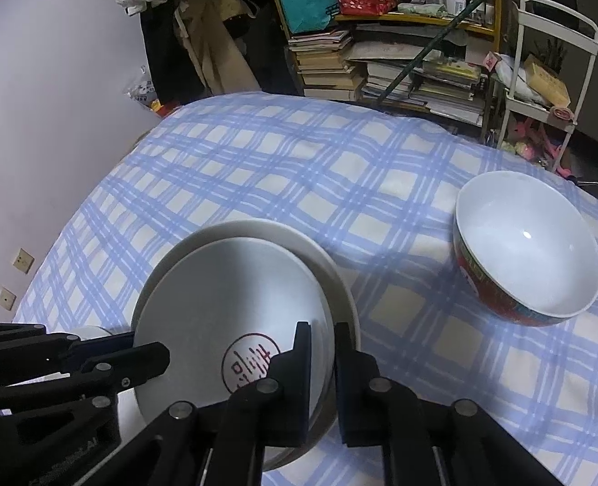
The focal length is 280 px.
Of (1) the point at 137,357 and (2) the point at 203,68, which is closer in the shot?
(1) the point at 137,357

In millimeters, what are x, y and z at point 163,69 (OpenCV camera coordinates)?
(-514, -649, 812)

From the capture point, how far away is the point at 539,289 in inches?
5.79

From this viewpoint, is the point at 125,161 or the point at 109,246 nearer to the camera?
the point at 109,246

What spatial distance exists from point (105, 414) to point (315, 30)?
1.006m

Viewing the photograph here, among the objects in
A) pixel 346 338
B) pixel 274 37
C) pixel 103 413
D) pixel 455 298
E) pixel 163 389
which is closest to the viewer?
pixel 103 413

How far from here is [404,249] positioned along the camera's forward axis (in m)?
0.192

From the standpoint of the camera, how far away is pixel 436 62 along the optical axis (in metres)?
0.650

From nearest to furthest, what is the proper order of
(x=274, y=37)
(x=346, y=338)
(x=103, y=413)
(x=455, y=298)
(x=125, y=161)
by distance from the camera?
(x=103, y=413), (x=346, y=338), (x=455, y=298), (x=125, y=161), (x=274, y=37)

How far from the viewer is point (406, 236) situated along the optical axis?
199 millimetres

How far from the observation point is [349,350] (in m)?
0.097

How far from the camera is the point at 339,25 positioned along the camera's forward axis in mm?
717

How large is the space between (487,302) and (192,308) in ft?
0.557

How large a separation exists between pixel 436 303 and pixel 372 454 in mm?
104

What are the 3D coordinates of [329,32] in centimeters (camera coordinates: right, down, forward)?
(8.2, -68.7, 71.7)

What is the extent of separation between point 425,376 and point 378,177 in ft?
0.559

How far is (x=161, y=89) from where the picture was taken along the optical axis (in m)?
0.879

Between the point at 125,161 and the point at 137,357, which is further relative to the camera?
the point at 125,161

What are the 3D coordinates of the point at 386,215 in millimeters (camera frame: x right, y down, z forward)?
(69, -23, 216)

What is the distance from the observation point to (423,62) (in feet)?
2.203

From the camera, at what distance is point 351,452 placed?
0.128 meters

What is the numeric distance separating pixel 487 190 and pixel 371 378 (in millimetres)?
154

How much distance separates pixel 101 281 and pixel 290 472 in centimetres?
27.2
